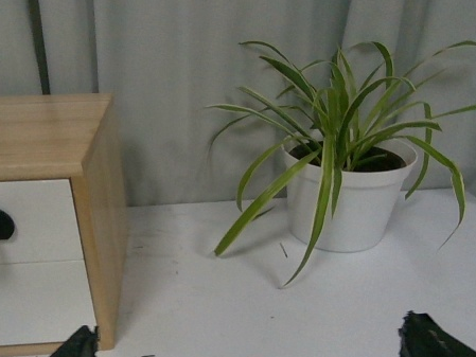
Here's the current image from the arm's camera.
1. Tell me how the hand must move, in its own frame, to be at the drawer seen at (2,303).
left: 19.5 cm, then down: 19.1 cm, then forward: 24.1 cm
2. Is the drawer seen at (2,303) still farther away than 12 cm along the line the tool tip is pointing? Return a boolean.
true
